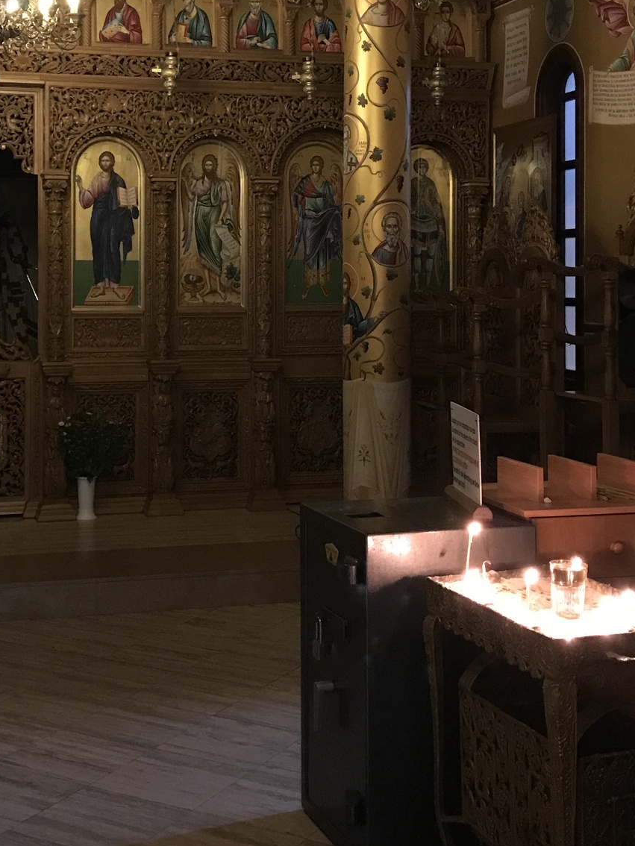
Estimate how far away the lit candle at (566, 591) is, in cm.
351.4
